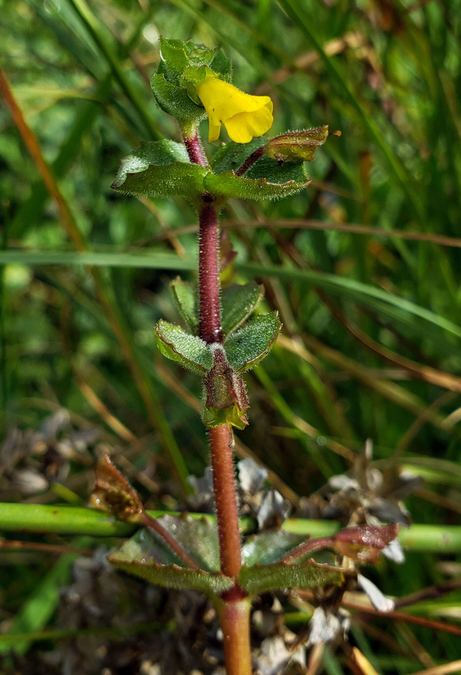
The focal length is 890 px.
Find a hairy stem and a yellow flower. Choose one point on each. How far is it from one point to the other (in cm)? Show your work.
Hairy stem: pixel (220, 444), depth: about 16.6 cm
Yellow flower: pixel (234, 110), depth: about 15.3 cm
Difference in the image plane: about 5.9 cm
Depth difference = 16.6 - 15.3 = 1.3 cm
Total distance = sqrt(difference in the image plane^2 + depth difference^2) = sqrt(5.9^2 + 1.3^2) = 6.0 cm
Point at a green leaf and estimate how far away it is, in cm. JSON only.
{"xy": [176, 576], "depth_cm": 16.4}
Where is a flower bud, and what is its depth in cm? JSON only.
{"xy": [224, 394], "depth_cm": 15.0}
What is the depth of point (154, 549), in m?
0.177
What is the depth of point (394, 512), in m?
0.195
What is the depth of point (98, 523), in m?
0.180
